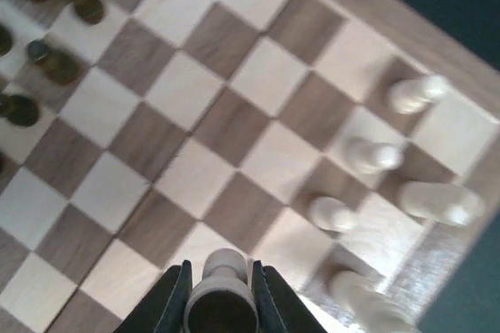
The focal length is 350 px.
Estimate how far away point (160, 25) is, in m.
0.172
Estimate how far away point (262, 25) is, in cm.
17.1
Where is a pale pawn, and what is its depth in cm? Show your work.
Position in the image: (447, 204)
Opposite edges: (436, 220), (446, 183)
Size in the image = sqrt((446 - 436)^2 + (220 - 183)^2) = 38 px
Physical size: about 1.6 cm
Depth = focal length * physical size / size in the image = 350 * 1.6 / 38 = 14.7 cm
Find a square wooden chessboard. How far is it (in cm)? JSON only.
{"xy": [233, 61], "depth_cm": 17.0}
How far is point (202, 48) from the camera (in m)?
0.171
